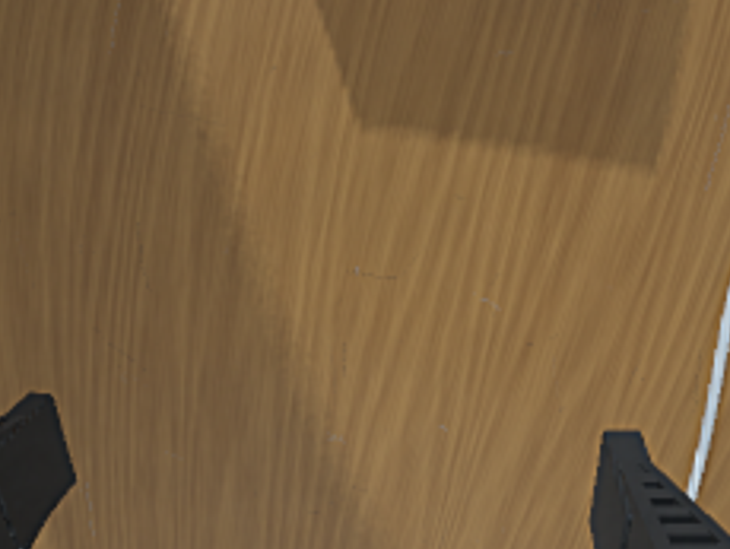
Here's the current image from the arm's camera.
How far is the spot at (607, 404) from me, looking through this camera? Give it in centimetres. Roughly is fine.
About 17 cm.
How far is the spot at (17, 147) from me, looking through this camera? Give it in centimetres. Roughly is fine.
About 17 cm.
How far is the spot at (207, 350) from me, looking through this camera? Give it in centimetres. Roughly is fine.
About 18 cm.
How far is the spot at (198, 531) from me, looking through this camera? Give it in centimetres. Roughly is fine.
About 20 cm.
